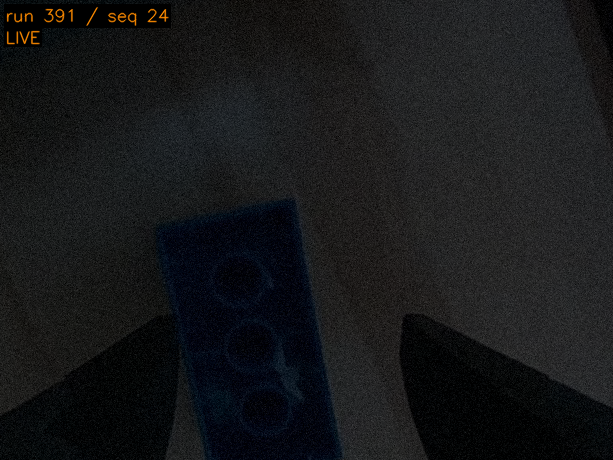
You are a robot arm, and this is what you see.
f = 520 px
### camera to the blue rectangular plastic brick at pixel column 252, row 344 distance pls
11.9 centimeters

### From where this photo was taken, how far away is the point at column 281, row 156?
13.7 centimeters

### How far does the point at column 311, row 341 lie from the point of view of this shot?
12.0 centimeters

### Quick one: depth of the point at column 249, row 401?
11.9 centimeters

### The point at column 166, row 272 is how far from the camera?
11.0 centimeters

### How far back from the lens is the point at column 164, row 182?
13.0 centimeters

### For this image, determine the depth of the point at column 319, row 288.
14.1 centimeters

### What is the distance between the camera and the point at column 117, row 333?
12.9 centimeters

